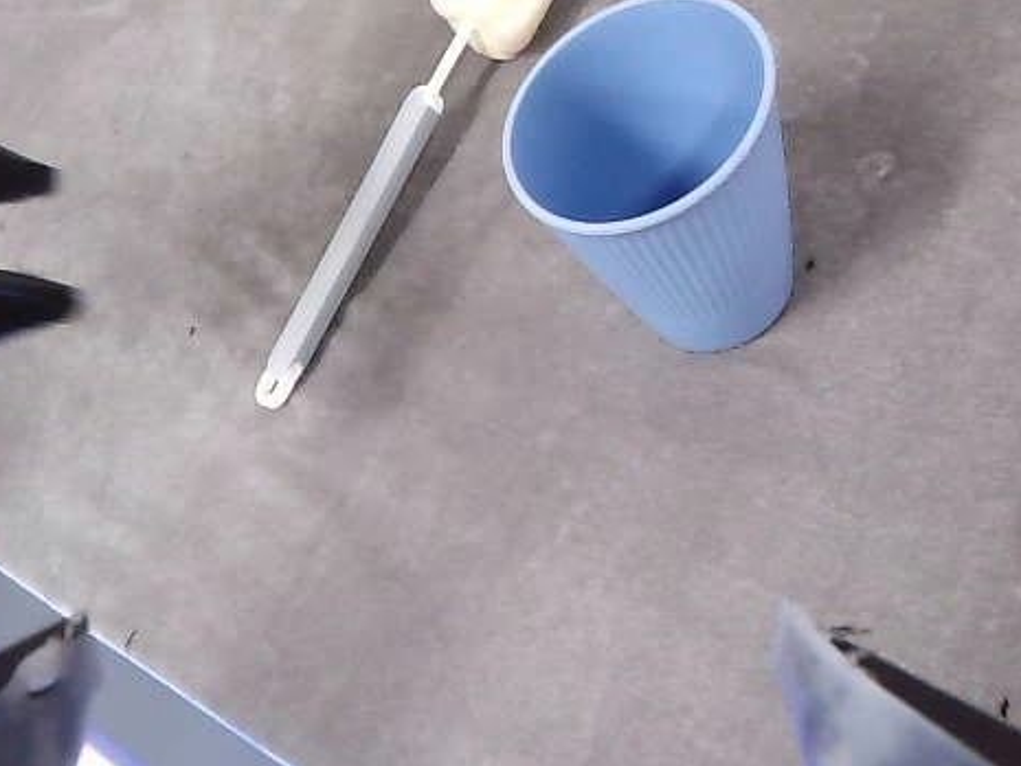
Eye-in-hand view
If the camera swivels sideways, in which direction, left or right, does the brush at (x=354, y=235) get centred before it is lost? left
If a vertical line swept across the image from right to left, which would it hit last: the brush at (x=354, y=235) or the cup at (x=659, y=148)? the brush
